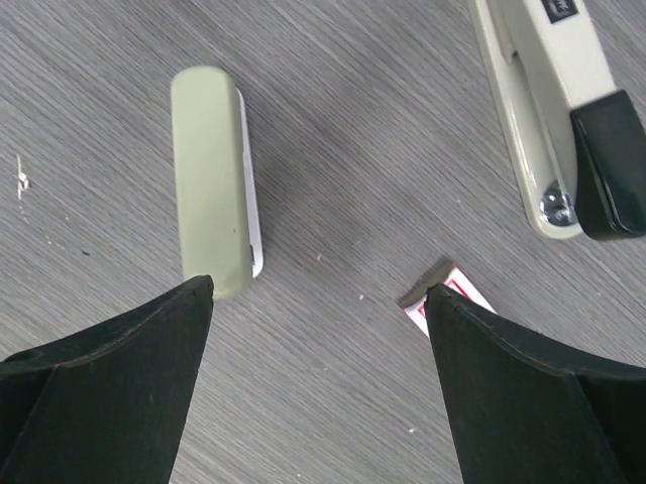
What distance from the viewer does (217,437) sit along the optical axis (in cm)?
24.5

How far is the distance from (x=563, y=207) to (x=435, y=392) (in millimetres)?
134

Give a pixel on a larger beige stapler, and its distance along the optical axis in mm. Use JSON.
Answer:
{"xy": [560, 111], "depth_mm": 175}

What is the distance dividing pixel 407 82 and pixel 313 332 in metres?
0.150

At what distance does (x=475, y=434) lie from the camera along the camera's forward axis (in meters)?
0.100

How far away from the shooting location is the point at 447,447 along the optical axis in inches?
9.94

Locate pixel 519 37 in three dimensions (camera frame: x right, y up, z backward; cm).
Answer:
(9.2, 9.6, -18.4)

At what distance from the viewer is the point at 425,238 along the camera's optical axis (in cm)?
22.7

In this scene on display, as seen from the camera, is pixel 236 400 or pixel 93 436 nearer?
pixel 93 436

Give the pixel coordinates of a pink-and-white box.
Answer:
(468,287)

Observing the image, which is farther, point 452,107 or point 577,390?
point 452,107

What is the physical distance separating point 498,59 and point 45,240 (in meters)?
0.266

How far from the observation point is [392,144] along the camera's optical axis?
21.7 cm

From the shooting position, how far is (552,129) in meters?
0.186

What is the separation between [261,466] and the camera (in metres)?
0.250

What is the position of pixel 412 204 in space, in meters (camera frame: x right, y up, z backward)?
(0.050, 0.021, -0.223)

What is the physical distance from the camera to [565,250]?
0.760 ft

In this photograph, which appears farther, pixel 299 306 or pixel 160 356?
pixel 299 306

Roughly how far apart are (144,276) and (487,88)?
0.714 ft
